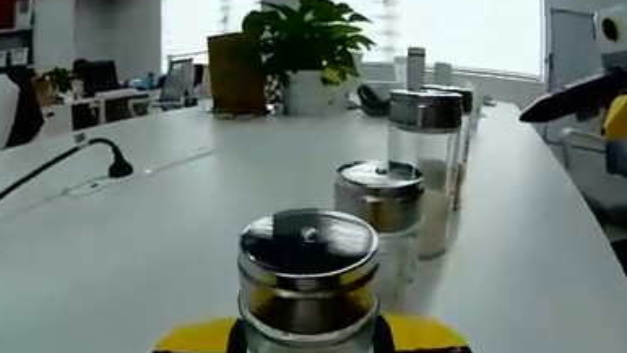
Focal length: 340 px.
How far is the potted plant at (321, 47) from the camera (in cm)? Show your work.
Physical span: about 30.0 cm
Edges: (267, 75), (360, 28)
Span in pixels = sqrt((360 - 267)^2 + (75 - 28)^2) = 104 px
Distance = focal length * physical span / span in pixels = 340 * 30.0 / 104 = 98.1 cm
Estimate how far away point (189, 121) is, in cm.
90.6
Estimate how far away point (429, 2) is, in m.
2.17
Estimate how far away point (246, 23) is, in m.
0.95
